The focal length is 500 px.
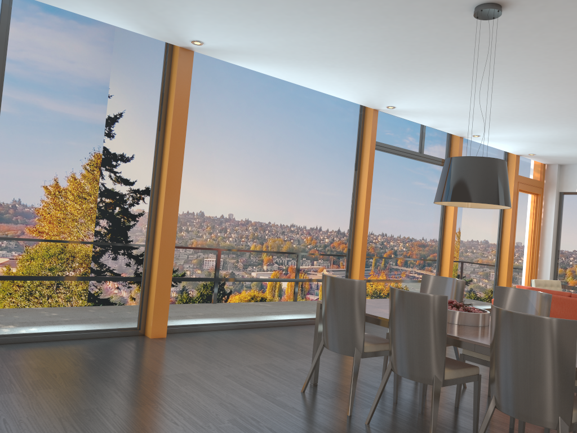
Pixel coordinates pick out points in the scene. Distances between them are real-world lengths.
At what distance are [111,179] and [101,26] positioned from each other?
156cm

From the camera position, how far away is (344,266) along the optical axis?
7.32m

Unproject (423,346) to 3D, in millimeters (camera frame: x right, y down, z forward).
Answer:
(864, 859, 3198)

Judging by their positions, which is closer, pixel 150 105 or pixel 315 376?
pixel 315 376

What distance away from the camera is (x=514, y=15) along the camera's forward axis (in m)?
3.97

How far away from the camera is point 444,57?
501 cm

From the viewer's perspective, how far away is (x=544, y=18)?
3985mm

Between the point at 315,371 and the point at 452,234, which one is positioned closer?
the point at 315,371

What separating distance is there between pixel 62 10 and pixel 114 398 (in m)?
3.66

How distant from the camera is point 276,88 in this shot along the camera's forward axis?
254 inches

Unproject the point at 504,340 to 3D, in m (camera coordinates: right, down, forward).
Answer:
(1.18, 0.71, 2.75)

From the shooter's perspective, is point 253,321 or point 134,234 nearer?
point 134,234

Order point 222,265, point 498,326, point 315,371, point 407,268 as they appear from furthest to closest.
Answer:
point 407,268
point 222,265
point 315,371
point 498,326

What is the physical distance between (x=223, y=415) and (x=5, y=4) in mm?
4048

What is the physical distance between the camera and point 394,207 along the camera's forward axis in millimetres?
7965

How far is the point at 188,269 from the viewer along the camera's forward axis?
577 cm

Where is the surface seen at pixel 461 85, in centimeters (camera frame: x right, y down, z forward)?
(203, -148, 588)

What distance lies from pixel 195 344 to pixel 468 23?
13.2ft

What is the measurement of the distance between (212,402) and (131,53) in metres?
3.65

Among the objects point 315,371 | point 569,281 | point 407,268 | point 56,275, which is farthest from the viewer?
point 569,281

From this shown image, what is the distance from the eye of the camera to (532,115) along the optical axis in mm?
6902

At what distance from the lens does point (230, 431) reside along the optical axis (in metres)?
3.13

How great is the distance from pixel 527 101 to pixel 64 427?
6.03m
